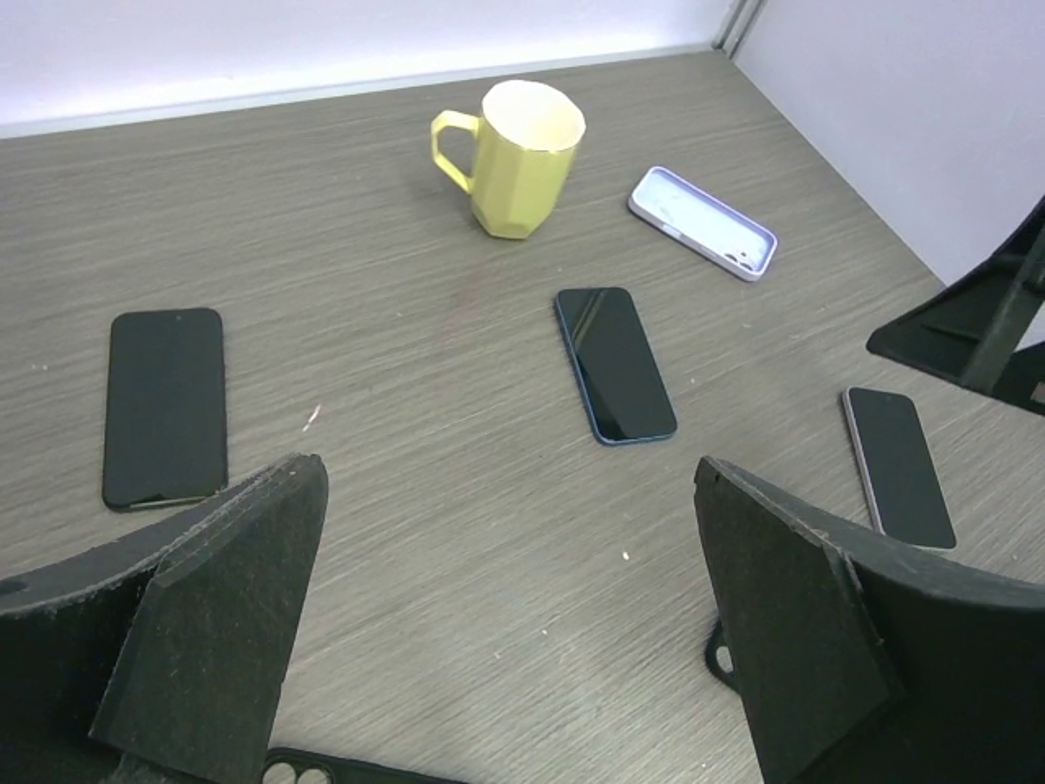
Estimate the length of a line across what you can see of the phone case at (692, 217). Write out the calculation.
Actual span ≈ 15.3 cm
Opposite edges: (638, 185), (768, 263)
Span in pixels = √((768 - 638)² + (263 - 185)²) = 152 px
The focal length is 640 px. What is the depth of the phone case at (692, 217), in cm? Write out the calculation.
Depth = focal length × actual span / span in pixels = 640 × 15.3 / 152 = 64.4 cm
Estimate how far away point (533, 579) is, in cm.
42.3
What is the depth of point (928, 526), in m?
0.515
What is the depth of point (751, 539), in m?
0.117
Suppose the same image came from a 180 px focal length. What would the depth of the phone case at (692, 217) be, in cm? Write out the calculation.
Depth = focal length × actual span / span in pixels = 180 × 15.3 / 152 = 18.1 cm
